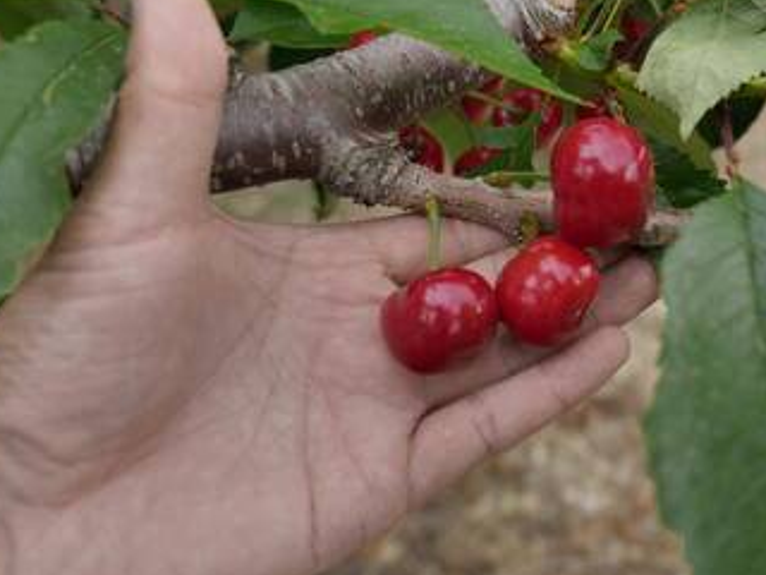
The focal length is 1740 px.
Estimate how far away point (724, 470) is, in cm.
30.2
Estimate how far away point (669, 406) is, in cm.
30.4
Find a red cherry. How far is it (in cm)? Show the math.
Position in the image: (602, 183)
Endpoints: (599, 247), (604, 118)
Span in the image = sqrt((604 - 599)^2 + (247 - 118)^2) = 129 px
True span: about 2.7 cm
Depth = focal length * true span / span in the image = 1740 * 2.7 / 129 = 36.4 cm
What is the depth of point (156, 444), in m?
0.381
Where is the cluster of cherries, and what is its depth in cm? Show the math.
Position in the image: (544, 262)
Endpoints: (420, 372), (635, 130)
Span in the image = sqrt((635 - 420)^2 + (372 - 130)^2) = 324 px
True span: about 7.0 cm
Depth = focal length * true span / span in the image = 1740 * 7.0 / 324 = 37.6 cm
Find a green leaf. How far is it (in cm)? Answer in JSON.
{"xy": [386, 1], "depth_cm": 33.1}
